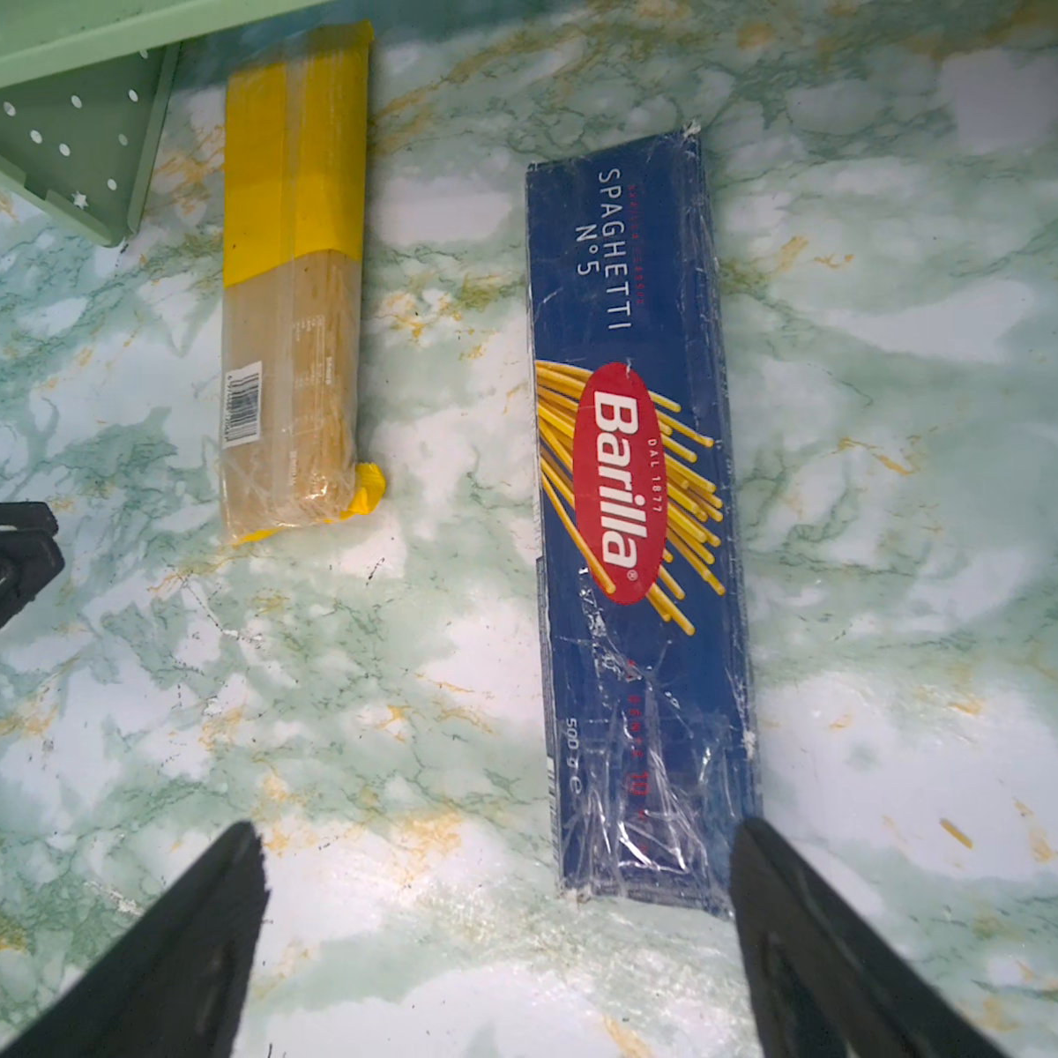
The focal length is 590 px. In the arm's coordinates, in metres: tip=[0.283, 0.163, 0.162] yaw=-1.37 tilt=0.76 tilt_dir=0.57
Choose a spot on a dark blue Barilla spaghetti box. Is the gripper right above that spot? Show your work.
Dark blue Barilla spaghetti box: at (635, 512)
Spot straight below the gripper: (597, 751)
Offset right in the picture ≈ 0.017 m
Offset up in the picture ≈ 0.074 m
Picture right, in the arm's axes = (cos(yaw), sin(yaw)) = (cos(-1.37), sin(-1.37)) = (0.199, -0.980)
Picture up, in the arm's axes = (-sin(yaw), cos(yaw)) = (0.980, 0.199)
Move = offset right * picture right + offset up * picture up = 0.017 * (0.199, -0.980) + 0.074 * (0.980, 0.199) = (0.076, -0.002) m
New position = tip + move = (0.283, 0.163) + (0.076, -0.002) = (0.359, 0.161) m
Length of the move = sqrt(0.076^2 + (-0.002)^2) = 0.076 m
Lined up (within 0.02 m)? 0.076 >= 0.02, so no
